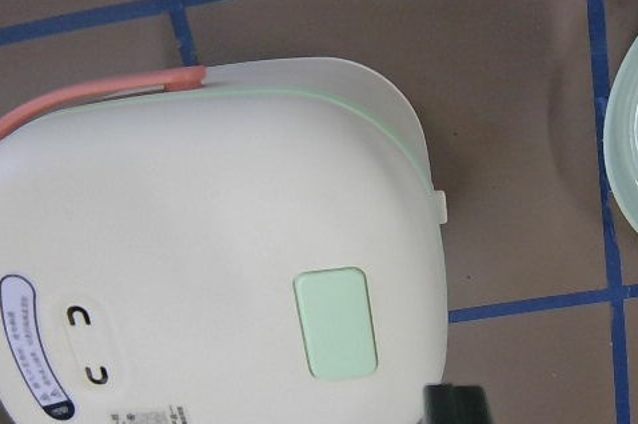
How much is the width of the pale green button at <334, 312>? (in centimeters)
2.5 centimeters.
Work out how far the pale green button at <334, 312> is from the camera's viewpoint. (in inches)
8.7 inches.
